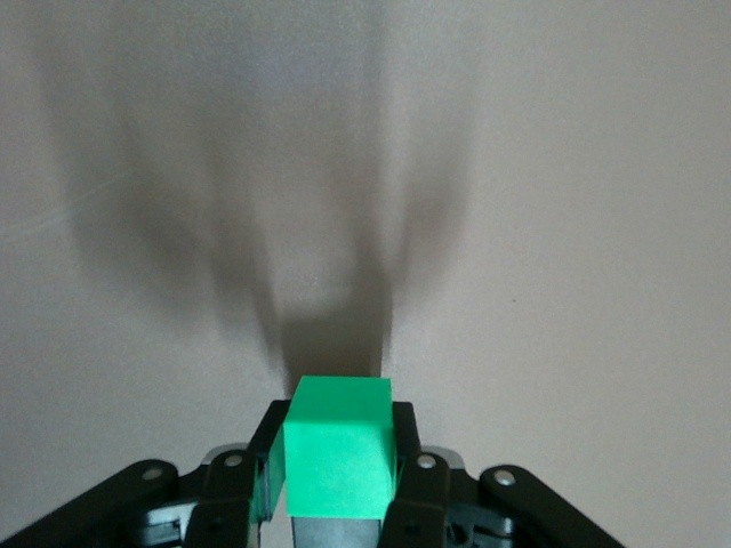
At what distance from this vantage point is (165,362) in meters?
0.177

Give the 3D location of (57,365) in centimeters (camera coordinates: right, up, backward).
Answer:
(-12.3, -3.4, -17.3)

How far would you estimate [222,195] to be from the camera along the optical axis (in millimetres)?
157

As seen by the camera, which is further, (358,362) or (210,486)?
(358,362)

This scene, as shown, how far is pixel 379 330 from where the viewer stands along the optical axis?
181mm

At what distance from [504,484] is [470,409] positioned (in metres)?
0.094

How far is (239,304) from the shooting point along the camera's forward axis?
6.77 inches

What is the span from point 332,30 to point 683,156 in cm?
13.9

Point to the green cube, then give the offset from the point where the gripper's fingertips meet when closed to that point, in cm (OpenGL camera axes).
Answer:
(338, 462), offset (0.2, 0.9, 3.6)

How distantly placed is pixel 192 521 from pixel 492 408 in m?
0.145

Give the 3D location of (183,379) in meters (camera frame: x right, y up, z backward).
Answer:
(-0.076, -0.041, -0.181)

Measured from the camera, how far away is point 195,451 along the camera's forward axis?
19.3 cm

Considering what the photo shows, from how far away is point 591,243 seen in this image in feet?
0.581

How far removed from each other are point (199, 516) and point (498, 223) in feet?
0.448

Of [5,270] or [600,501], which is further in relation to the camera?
[600,501]

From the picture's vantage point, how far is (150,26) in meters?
0.138

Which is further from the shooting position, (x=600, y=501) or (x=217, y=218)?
(x=600, y=501)

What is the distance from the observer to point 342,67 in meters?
0.147
